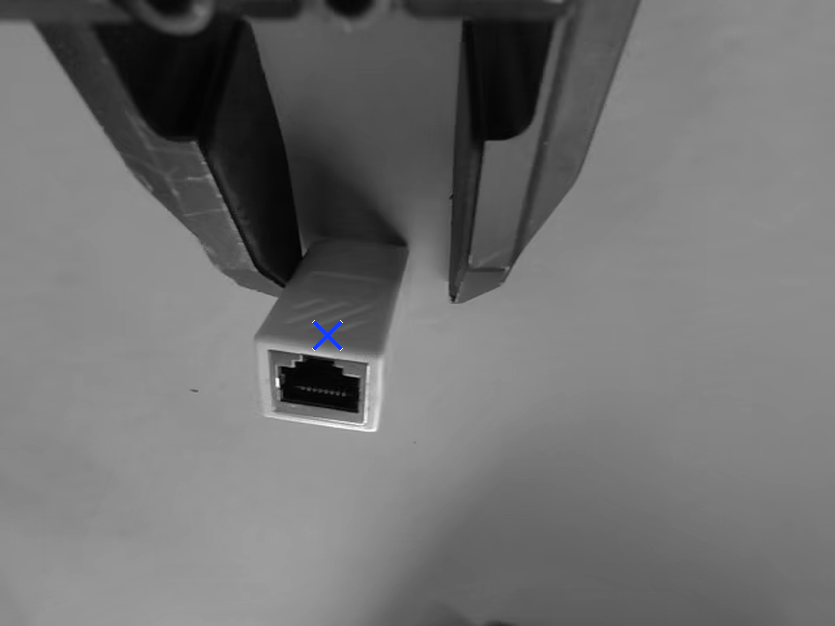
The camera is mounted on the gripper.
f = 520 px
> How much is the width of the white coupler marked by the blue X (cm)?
1.8cm
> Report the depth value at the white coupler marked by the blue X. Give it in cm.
7.6cm
